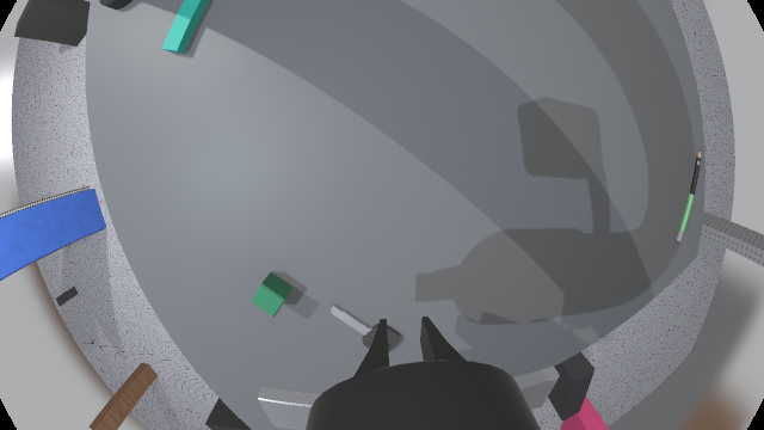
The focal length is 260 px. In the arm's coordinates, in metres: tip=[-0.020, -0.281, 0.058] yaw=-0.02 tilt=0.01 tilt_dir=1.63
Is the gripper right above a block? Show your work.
Block: pixel (271, 294)
Going straight down, the gripper lands at: (396, 280)
Offset right in the image ≈ -0.076 m
Offset up in the image ≈ 0.000 m
Image right, in the arm's axes = (cos(yaw), sin(yaw)) = (cos(-0.02), sin(-0.02)) = (1.000, -0.020)
Image up, in the arm's axes = (-sin(yaw), cos(yaw)) = (0.020, 1.000)
Move = offset right × image right + offset up × image up = -0.076 × (1.000, -0.020) + 0.000 × (0.020, 1.000) = (-0.076, 0.002) m
Target = tip + move = (-0.020, -0.281) + (-0.076, 0.002) = (-0.096, -0.279) m
Length of the move = √((-0.076)² + 0.002²) = 0.076 m
Lined up (within 0.02 m)? 0.076 ≥ 0.02, so no
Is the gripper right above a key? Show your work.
Key: pixel (365, 329)
Going straight down, the gripper lands at: (396, 280)
Offset right in the image ≈ -0.021 m
Offset up in the image ≈ -0.036 m
Image right, in the arm's axes = (cos(yaw), sin(yaw)) = (cos(-0.02), sin(-0.02)) = (1.000, -0.020)
Image up, in the arm's axes = (-sin(yaw), cos(yaw)) = (0.020, 1.000)
Move = offset right × image right + offset up × image up = -0.021 × (1.000, -0.020) + (-0.036) × (0.020, 1.000) = (-0.022, -0.036) m
Target = tip + move = (-0.020, -0.281) + (-0.022, -0.036) = (-0.042, -0.317) m
Length of the move = √((-0.022)² + (-0.036)²) = 0.042 m
Lined up (within 0.02 m)? 0.042 ≥ 0.02, so no
